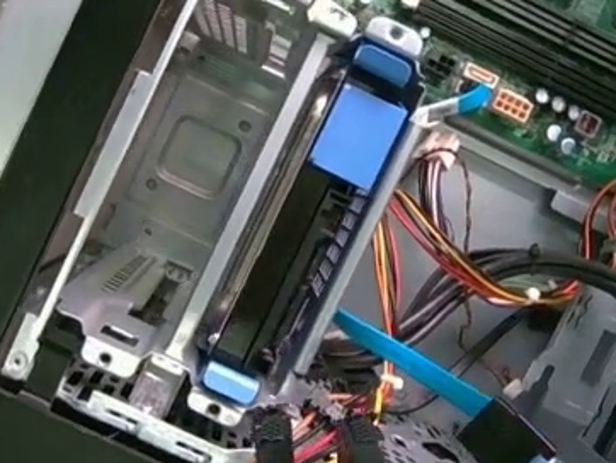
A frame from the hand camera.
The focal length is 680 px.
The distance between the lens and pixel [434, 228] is 30 centimeters.
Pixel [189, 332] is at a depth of 21 centimeters.
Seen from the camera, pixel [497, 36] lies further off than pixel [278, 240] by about 13 centimeters.
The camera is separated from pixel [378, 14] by 34 centimeters.
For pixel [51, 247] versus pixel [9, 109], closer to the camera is pixel [51, 247].
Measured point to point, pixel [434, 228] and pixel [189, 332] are 13 centimeters apart.
